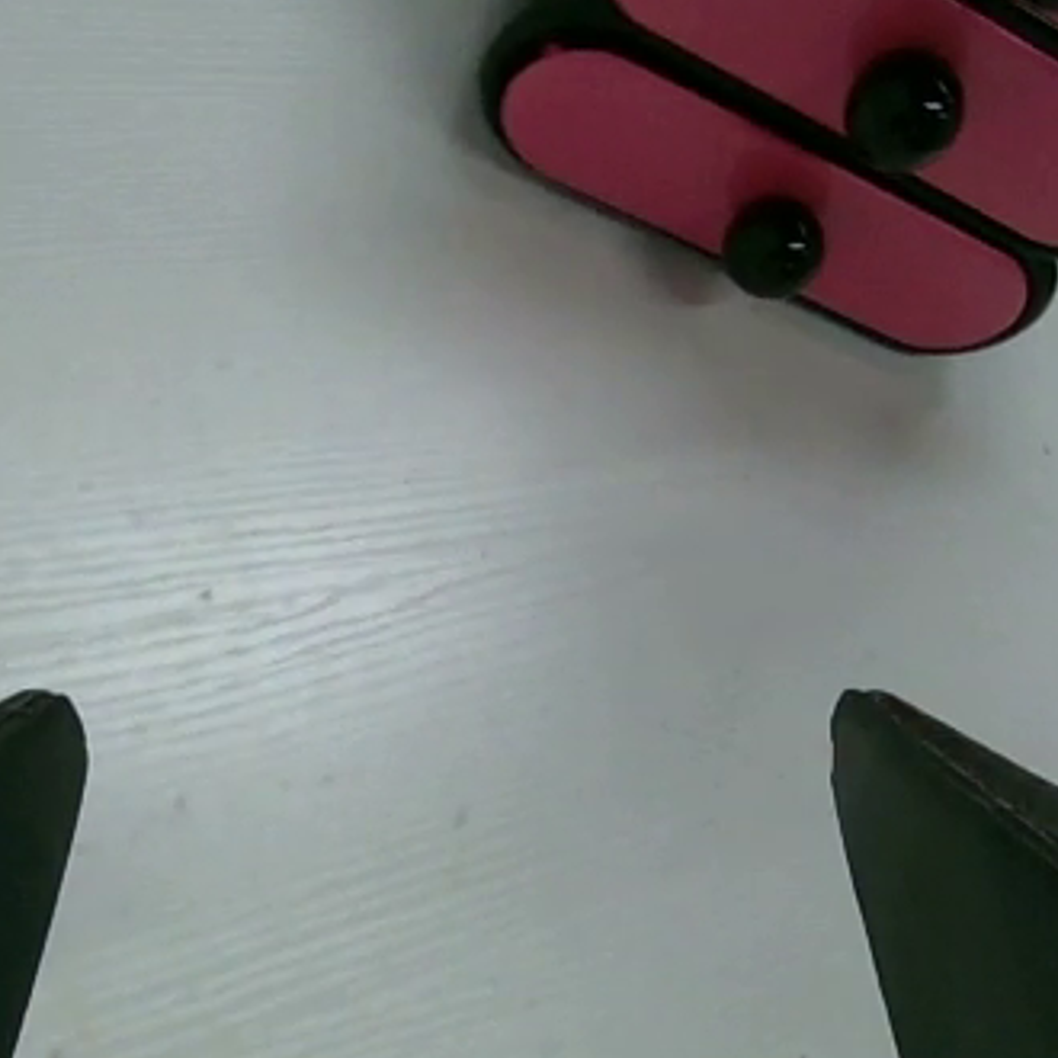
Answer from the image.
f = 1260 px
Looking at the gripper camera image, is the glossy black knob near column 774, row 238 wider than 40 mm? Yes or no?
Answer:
No
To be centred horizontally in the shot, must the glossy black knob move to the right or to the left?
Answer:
Left
